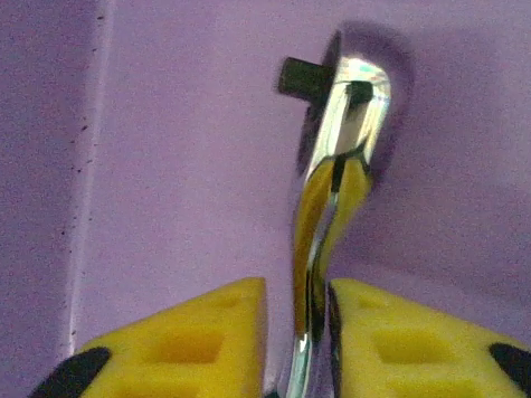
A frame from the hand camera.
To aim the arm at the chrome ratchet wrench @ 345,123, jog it one centimetre to the right and four centimetres up.
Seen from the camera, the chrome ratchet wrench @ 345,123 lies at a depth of eight centimetres.
